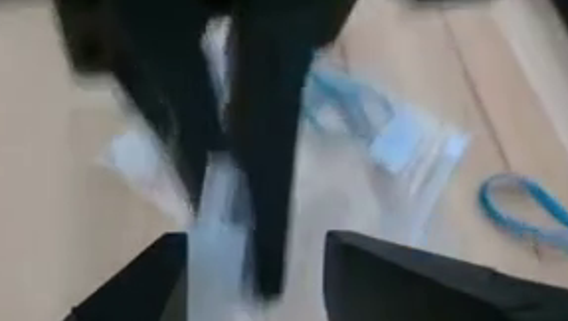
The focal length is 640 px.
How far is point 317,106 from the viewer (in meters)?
0.39

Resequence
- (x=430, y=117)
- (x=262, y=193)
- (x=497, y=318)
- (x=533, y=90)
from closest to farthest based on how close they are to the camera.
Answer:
1. (x=497, y=318)
2. (x=262, y=193)
3. (x=430, y=117)
4. (x=533, y=90)

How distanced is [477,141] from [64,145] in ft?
0.80

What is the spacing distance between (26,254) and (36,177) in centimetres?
4.3

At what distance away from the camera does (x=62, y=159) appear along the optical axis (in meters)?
0.32

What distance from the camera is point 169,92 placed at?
0.421ft

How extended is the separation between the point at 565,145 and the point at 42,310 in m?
0.33

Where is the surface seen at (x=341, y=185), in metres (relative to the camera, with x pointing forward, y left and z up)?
(0.358, -0.030, -0.013)

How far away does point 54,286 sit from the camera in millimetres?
281

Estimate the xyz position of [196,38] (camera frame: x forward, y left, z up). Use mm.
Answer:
(130, 18, 25)

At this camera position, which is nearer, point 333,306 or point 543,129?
point 333,306

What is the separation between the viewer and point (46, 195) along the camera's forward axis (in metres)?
0.30

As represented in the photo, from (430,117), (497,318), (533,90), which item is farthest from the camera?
(533,90)

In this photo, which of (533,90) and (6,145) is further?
(533,90)

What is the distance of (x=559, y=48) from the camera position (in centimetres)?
47.9

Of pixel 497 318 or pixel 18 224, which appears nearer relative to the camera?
pixel 497 318

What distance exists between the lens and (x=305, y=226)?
13.25 inches

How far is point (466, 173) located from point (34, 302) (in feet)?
0.82

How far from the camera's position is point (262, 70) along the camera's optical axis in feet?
0.43

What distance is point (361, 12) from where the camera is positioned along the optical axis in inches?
17.56

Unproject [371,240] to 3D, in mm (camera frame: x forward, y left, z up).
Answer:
(102, -13, -12)

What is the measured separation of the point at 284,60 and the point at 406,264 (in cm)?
6.1

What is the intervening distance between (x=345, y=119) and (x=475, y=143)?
8.2 cm
